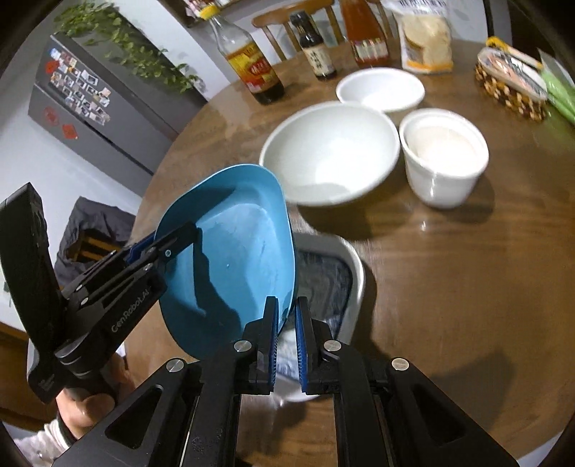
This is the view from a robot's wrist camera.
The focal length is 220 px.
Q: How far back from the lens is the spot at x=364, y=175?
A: 214 mm
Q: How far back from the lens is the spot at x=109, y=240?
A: 766 mm
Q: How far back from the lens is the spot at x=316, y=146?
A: 237 mm
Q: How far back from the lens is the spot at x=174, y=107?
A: 1006 mm
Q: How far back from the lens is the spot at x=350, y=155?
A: 227 mm
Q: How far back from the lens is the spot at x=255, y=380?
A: 64 mm
